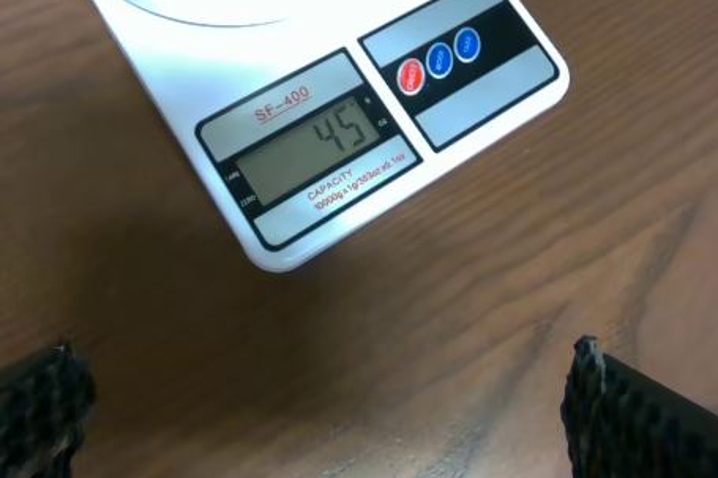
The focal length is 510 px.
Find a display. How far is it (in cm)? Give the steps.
Location: (330, 136)
Edges: (249, 183), (367, 115)
Size in the image = √((367 - 249)² + (183 - 115)²) = 136 px
Actual size ≈ 5.1 cm
Depth = focal length × actual size / size in the image = 510 × 5.1 / 136 = 19.1 cm
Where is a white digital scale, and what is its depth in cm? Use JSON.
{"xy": [340, 73], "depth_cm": 19.7}
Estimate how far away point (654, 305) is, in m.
0.194
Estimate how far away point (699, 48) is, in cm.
23.6
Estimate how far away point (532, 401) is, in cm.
18.0
